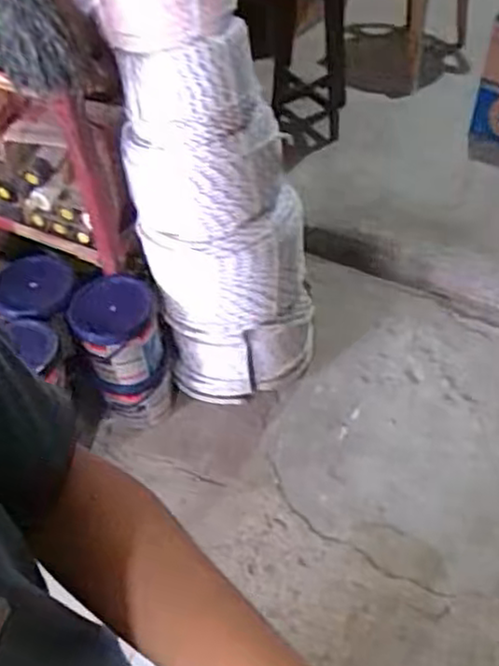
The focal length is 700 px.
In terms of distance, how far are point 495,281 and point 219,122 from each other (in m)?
1.086

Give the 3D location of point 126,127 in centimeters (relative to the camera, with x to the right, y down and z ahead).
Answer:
(-24.1, -40.3, 140.4)

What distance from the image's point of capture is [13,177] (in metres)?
1.575

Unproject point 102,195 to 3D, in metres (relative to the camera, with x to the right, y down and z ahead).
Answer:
(-0.316, -0.295, 1.534)

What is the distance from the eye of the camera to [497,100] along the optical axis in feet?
7.603

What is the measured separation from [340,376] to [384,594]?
1.938 ft

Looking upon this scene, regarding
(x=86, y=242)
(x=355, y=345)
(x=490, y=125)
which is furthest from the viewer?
(x=490, y=125)

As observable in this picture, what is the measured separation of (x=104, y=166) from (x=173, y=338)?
16.34 inches

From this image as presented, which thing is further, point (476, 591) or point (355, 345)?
point (355, 345)

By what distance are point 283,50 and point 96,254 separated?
4.535 feet

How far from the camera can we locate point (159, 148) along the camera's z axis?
1.368 m

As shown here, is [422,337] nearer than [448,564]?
No

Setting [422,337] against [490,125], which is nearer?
[422,337]

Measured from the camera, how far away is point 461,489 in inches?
65.32

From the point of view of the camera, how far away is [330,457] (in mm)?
1676

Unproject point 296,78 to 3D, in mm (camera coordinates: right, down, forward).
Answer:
(170, -913, 2551)

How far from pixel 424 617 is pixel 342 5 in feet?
6.994

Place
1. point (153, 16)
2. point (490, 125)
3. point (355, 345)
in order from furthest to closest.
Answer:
1. point (490, 125)
2. point (355, 345)
3. point (153, 16)

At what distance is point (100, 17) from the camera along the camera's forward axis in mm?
1240

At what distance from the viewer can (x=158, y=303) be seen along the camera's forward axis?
156.3cm

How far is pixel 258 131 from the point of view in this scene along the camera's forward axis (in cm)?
137.0

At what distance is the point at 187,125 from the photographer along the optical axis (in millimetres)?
1287

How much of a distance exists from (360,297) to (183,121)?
2.831ft
